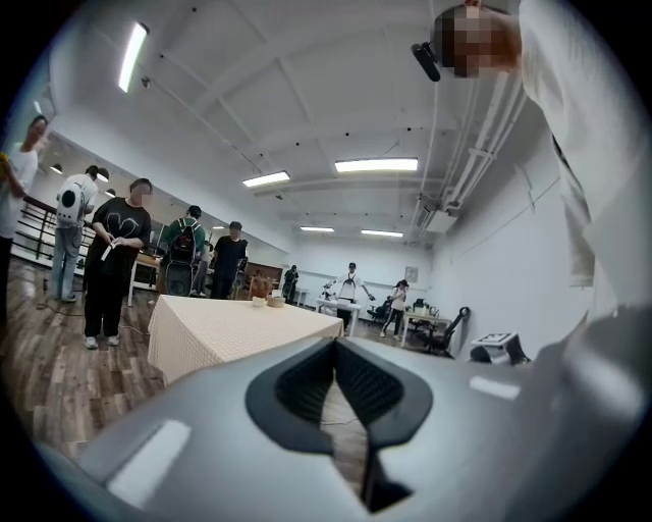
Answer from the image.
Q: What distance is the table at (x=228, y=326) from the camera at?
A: Estimated at 0.62 m.
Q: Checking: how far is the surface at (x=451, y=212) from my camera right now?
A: It's about 2.70 m away.
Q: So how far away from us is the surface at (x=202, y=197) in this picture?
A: Maybe 2.98 m.
